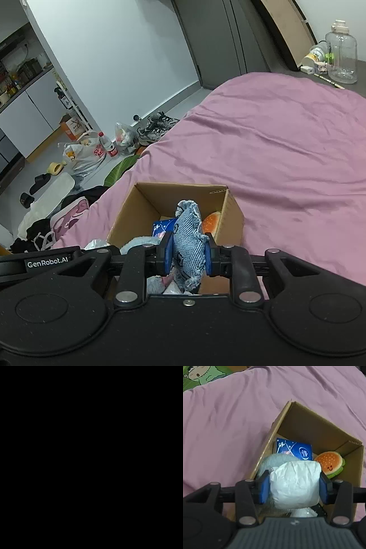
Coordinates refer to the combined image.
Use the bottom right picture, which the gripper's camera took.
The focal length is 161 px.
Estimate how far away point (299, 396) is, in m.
0.389
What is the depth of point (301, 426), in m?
0.283
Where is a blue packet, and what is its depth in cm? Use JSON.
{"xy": [294, 450], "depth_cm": 28.3}
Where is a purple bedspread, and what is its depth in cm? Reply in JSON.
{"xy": [210, 425], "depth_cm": 26.2}
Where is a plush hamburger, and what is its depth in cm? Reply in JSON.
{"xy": [330, 464], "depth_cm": 28.1}
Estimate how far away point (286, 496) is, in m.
0.124
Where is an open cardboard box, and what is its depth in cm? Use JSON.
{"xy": [339, 434], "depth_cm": 27.2}
